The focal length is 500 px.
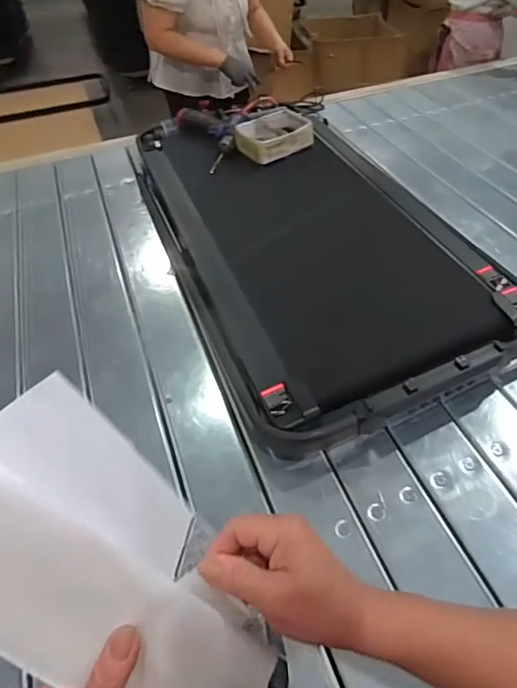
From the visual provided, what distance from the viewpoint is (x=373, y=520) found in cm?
69.0

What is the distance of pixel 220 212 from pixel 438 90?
3.680 feet

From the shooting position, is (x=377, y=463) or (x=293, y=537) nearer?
(x=293, y=537)

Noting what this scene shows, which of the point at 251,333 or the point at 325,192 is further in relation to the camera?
the point at 325,192

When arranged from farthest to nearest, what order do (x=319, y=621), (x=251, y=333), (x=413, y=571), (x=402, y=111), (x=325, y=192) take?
(x=402, y=111) > (x=325, y=192) > (x=251, y=333) > (x=413, y=571) > (x=319, y=621)

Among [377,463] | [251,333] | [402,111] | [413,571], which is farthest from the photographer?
[402,111]

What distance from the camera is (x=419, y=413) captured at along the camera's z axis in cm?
77.7

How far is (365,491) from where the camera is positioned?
0.718 m

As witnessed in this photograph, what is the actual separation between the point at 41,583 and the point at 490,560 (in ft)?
1.738

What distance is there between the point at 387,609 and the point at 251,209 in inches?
36.37

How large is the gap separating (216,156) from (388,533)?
956 millimetres

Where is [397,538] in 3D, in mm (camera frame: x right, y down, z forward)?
(184, 248, 674)

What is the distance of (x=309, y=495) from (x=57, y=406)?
1.400ft

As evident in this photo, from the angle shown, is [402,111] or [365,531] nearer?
[365,531]

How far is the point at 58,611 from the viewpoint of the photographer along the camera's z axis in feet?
1.125

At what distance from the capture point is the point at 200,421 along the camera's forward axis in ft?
2.739

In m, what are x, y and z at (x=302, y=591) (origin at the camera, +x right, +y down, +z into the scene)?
(0.029, 0.148, 0.328)

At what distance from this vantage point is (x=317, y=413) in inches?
28.50

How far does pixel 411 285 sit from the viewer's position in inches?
38.60

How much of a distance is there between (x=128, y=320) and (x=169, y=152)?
1.775 ft

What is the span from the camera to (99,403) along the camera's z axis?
0.892m

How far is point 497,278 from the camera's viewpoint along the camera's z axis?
2.840 ft

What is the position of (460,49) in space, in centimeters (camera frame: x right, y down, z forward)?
(84.4, -123.7, 187.1)
